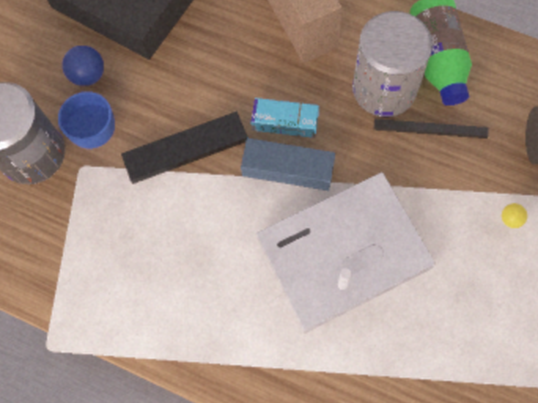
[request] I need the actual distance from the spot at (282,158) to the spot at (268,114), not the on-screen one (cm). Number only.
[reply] 5.8
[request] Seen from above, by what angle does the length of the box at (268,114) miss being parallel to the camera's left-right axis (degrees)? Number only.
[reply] 8
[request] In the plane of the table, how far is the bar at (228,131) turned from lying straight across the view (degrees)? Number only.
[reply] 21
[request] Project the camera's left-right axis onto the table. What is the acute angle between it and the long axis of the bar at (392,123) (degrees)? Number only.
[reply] 6
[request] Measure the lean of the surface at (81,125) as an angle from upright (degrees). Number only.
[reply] 90
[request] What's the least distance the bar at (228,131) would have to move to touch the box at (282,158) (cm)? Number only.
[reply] 0.8
